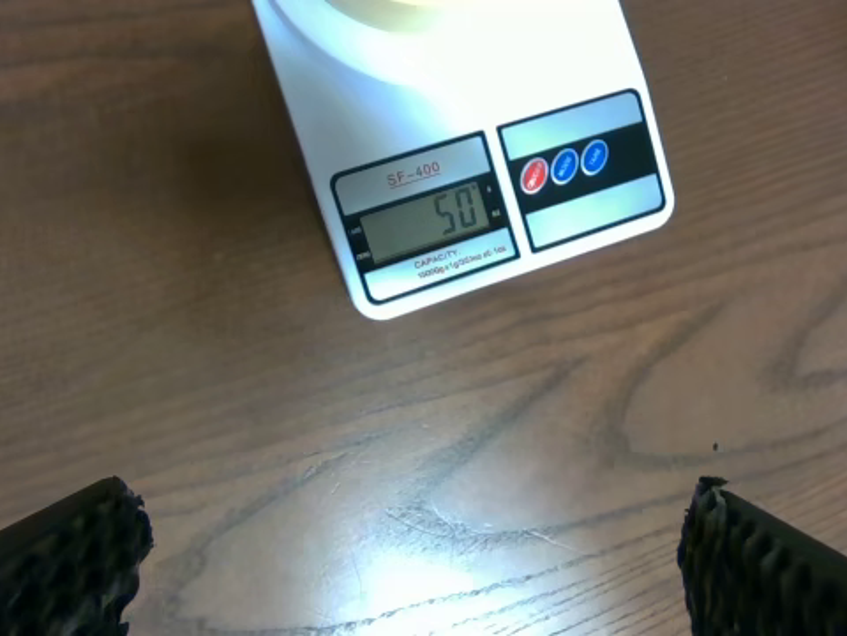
Operator: how far is the scale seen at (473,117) in front of gripper along the direction its pointing
Robot: approximately 7.1in
Operator: Relative to the gripper, how far over to the left or right is the display?
Robot: right: 0.4in
Operator: What's the horizontal offset of the scale from the tool tip in this view?
Robot: right: 0.9in
Operator: Along the line the hand is pointing, how far ahead of the fingertips does the display lie?
Robot: approximately 6.4in
Operator: Before grasping, in my camera's picture, do I need to go up or down to point straight at the scale?
Robot: up
